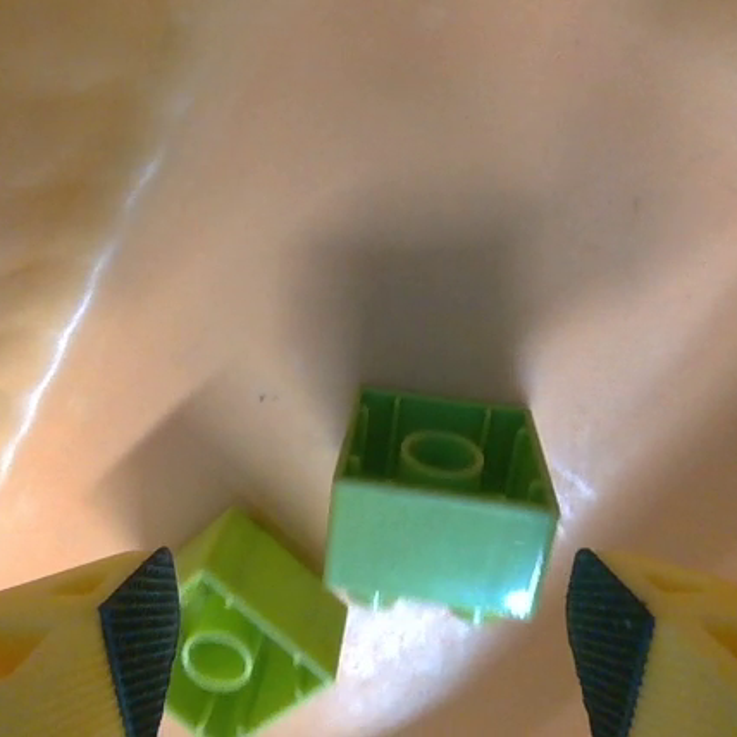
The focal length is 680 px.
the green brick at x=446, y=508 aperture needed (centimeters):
3
